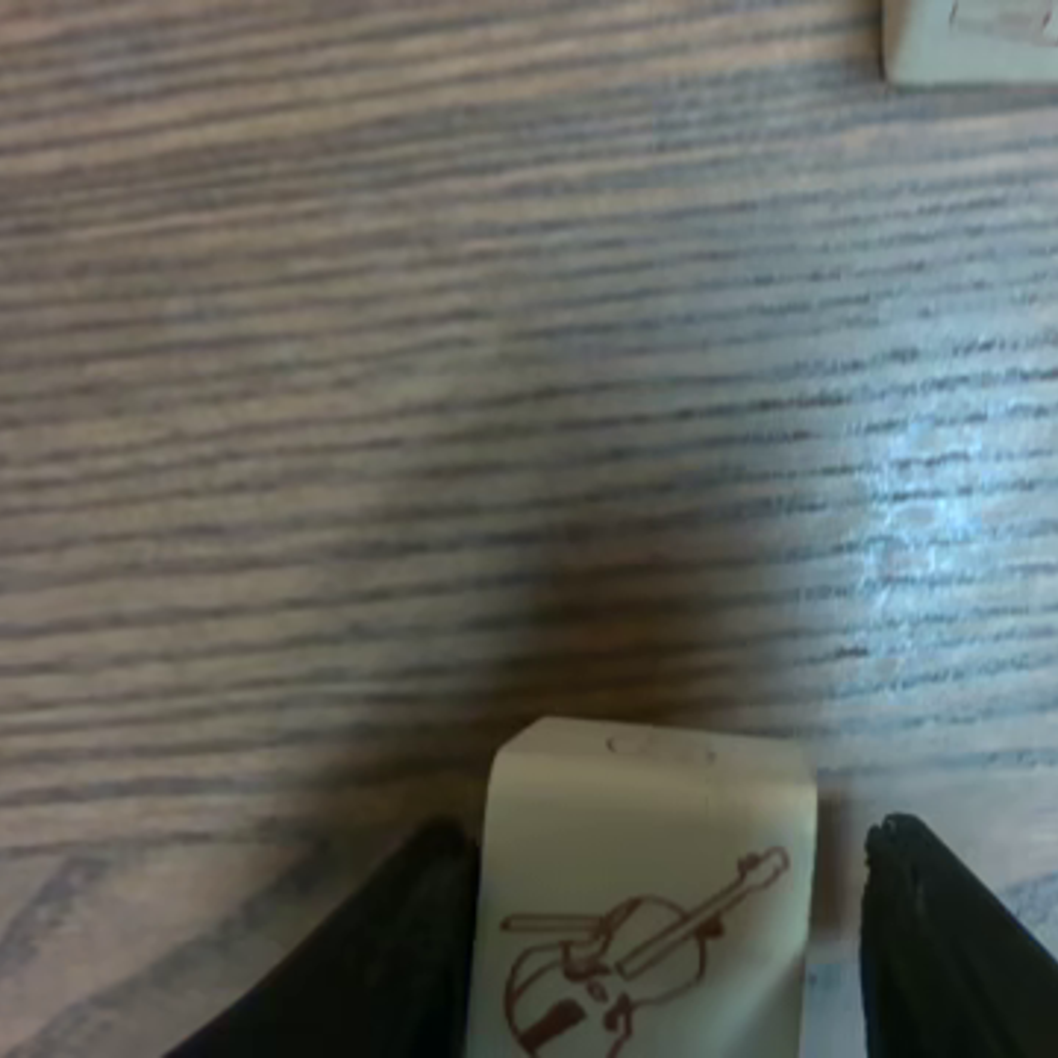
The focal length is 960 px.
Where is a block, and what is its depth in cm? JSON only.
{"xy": [648, 821], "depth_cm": 8.6}
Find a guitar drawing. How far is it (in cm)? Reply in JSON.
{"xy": [630, 959], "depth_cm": 8.5}
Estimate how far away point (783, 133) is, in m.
0.119
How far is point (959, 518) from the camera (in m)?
0.114
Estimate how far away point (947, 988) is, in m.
0.069
